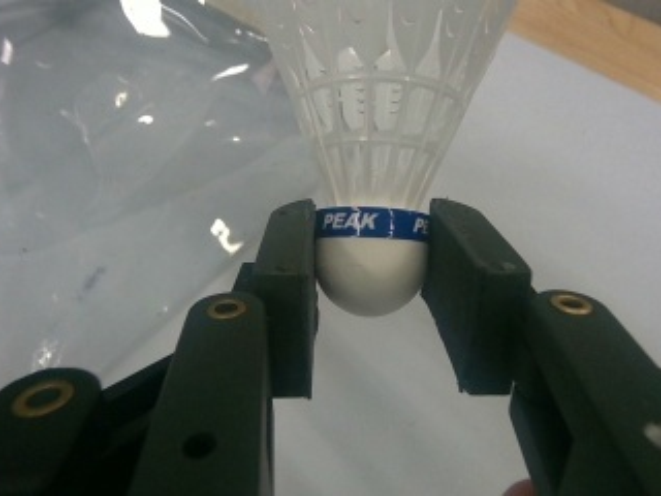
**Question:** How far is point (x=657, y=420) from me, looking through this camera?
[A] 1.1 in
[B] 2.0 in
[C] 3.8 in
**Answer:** [B]

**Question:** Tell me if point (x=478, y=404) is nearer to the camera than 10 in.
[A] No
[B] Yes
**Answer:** [B]

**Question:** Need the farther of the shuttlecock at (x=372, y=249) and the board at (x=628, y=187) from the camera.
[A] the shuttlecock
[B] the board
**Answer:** [B]

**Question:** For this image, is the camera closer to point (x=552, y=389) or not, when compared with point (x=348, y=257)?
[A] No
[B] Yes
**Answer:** [B]

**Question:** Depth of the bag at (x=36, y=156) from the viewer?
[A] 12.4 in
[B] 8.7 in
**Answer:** [B]

